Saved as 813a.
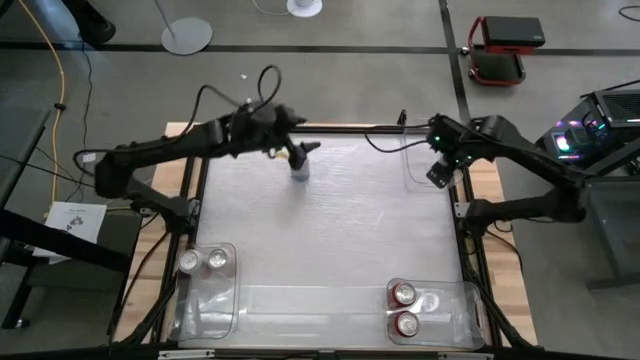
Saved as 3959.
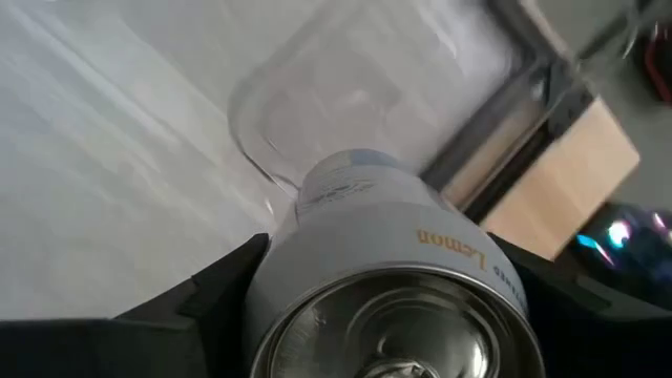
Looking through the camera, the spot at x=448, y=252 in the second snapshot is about seven centimetres away.
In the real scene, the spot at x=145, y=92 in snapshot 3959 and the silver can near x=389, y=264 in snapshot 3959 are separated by thirty centimetres, point to point.
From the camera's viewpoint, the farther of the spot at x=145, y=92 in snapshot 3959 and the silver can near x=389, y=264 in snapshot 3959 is the spot at x=145, y=92 in snapshot 3959.
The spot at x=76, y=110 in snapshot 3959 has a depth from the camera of twenty-seven centimetres.
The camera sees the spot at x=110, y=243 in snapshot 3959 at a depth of twenty-nine centimetres.
